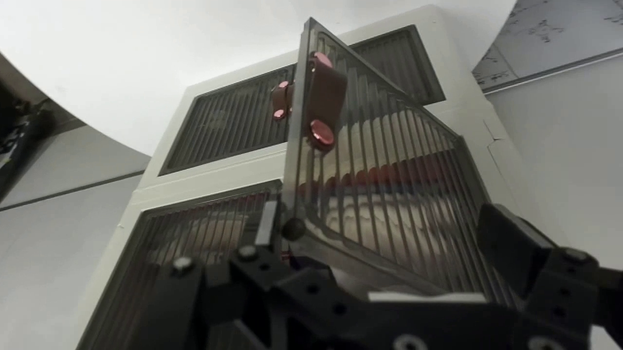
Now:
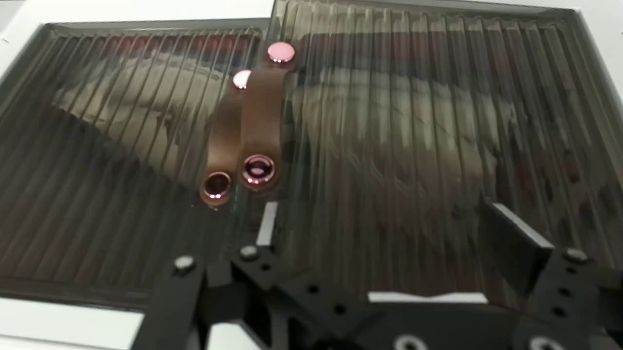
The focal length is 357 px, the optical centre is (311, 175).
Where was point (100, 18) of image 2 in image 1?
[175, 201]
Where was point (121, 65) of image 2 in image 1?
[190, 226]
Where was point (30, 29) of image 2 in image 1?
[136, 217]
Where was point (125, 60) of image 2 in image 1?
[192, 222]
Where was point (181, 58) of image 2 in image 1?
[226, 213]
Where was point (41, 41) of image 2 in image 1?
[141, 223]
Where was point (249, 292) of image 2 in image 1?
on the gripper
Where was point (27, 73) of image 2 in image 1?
[136, 245]
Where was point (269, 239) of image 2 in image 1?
on the gripper
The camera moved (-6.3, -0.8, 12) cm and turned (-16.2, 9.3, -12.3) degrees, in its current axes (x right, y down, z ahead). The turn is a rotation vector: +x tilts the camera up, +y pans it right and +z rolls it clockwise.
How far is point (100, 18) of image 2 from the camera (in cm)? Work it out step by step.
In image 1: (175, 201)
Lens distortion: small
With the camera's turn undone = (175, 201) rotated by (16.2, -9.3, 12.3) degrees = (107, 57)
Disparity in y = 57 - 18 = 39 px
Pixels from centre = 57 - 175 = -118 px
Depth = (focal length · move down - pixels from centre · move ahead) / disparity = (357 · (-0.8) - (-118) · 12) / 39 = (-285.6 - (-1416)) / 39 = 1130.4 / 39 = 29.0 cm
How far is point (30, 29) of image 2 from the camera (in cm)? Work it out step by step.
In image 1: (136, 217)
Lens distortion: small
With the camera's turn undone = (136, 217) rotated by (16.2, -9.3, 12.3) degrees = (58, 65)
Disparity in y = 65 - 29 = 36 px
Pixels from centre = 65 - 175 = -110 px
Depth = (focal length · move down - pixels from centre · move ahead) / disparity = (357 · (-0.8) - (-110) · 12) / 36 = (-285.6 - (-1320)) / 36 = 1034.4 / 36 = 28.7 cm
